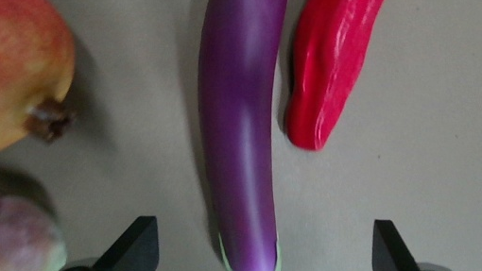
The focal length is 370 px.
Looking through the camera, the peach is about 16.8 cm away.
Aligning the TCP with the eggplant requires a shift to the left.
Laterally, the pomegranate-like ball lies away from the gripper tips by 7.8 cm to the left.
The gripper is lined up with the peach once it moves 11.6 cm to the left and 0.0 cm up.
Looking down the gripper's axis, the fingertips are behind the eggplant by 3.1 cm.
For the arm to point straight at the eggplant, its up/down shift in the gripper's own frame is 5.7 cm up.
